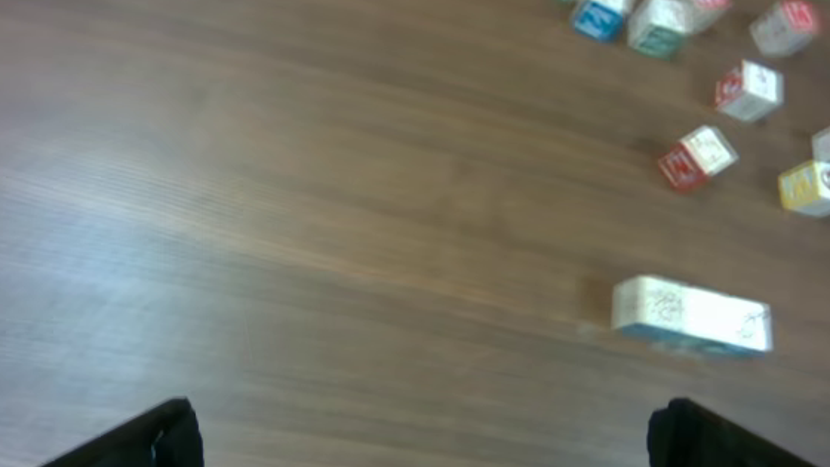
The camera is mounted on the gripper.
Find the left/right offset of the cube at pixel (815, 186) relative to the tips of the gripper. Give it in cm.
=> 28.7 centimeters to the right
Give me the depth of the cube at pixel (815, 186). Give it in cm.
=> 35.7 centimeters
